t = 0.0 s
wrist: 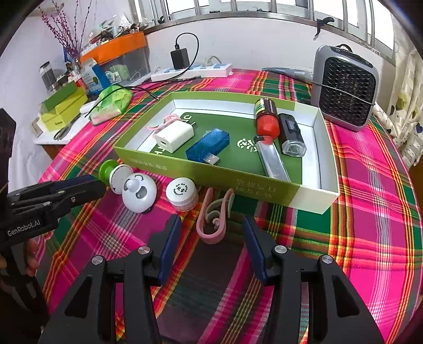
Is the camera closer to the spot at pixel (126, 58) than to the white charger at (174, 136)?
nope
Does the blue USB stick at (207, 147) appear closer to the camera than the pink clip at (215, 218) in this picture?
nope
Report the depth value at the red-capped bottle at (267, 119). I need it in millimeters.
176 millimeters
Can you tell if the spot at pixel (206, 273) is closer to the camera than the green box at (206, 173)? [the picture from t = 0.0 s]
yep
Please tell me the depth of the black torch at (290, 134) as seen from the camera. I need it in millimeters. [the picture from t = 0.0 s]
164 millimeters
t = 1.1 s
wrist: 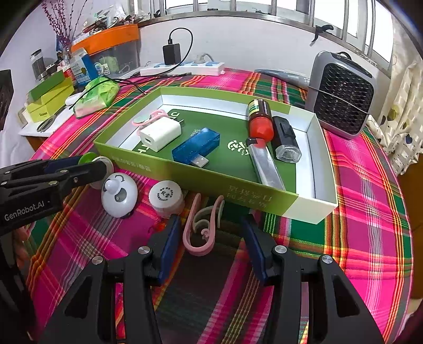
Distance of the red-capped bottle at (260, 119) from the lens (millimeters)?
169 millimeters
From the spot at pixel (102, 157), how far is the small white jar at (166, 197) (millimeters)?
89 millimeters
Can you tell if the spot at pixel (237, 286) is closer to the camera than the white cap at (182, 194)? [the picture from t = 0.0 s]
yep
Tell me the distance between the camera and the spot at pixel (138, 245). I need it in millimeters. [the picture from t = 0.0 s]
129 millimeters
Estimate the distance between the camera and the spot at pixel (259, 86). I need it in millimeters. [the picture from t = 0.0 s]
317 millimeters
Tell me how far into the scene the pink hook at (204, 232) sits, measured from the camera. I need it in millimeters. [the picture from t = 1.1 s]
106 millimeters
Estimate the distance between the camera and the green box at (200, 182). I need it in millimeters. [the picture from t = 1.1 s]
126 millimeters
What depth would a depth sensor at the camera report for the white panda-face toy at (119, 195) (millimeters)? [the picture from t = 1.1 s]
121 millimeters
